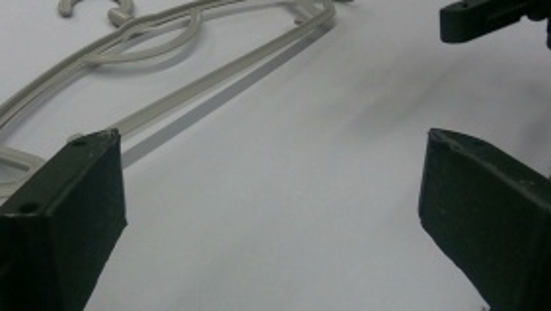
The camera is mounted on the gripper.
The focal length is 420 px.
Operator: please estimate depth for the surface at (248, 273)
Answer in cm. Answer in JSON.
Robot: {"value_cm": 22.2}
Operator: how far between the surface at (357, 144) and the surface at (248, 273)
Answer in cm. Answer in JSON.
Robot: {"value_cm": 12.8}
Operator: Distance from camera to the surface at (49, 47) minus distance to the surface at (162, 241): what is it in cm? Answer in JSON.
Robot: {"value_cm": 9.1}
